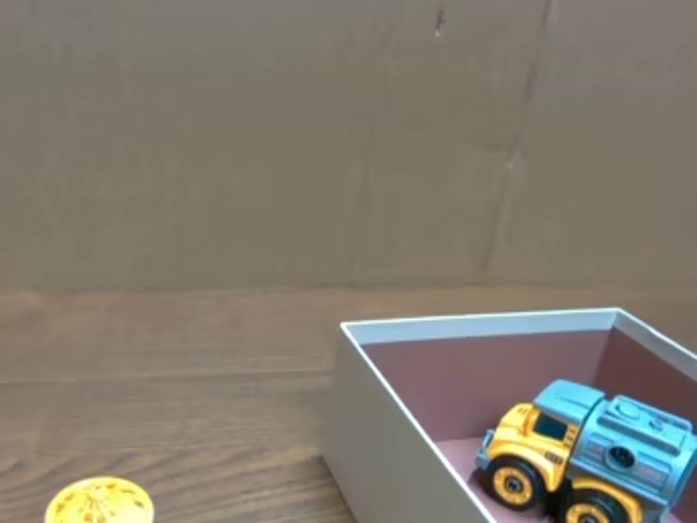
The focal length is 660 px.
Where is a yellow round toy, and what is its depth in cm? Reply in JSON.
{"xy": [102, 509], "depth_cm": 31.8}
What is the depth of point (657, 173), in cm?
65.3
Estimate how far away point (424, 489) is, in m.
0.280
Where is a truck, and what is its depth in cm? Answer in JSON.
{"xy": [588, 457], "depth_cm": 34.4}
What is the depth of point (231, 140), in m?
0.559
